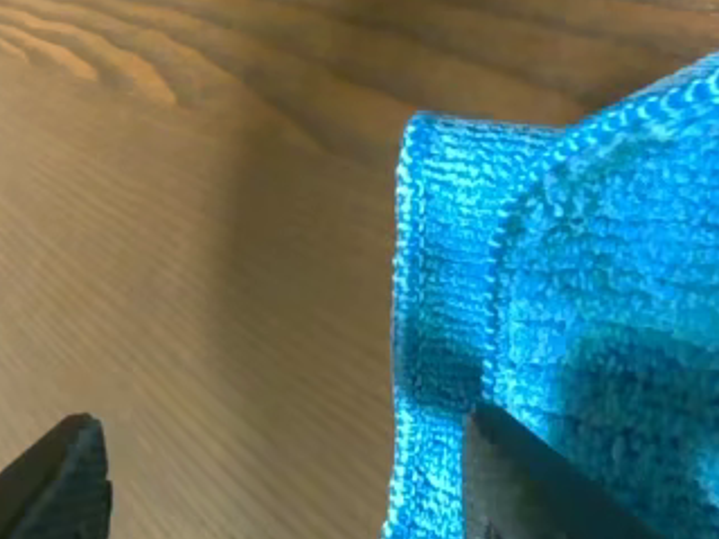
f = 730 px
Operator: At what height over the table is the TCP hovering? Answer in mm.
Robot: about 71mm
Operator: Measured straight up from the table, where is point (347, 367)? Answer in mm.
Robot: about 0mm
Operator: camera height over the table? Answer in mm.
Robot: about 145mm
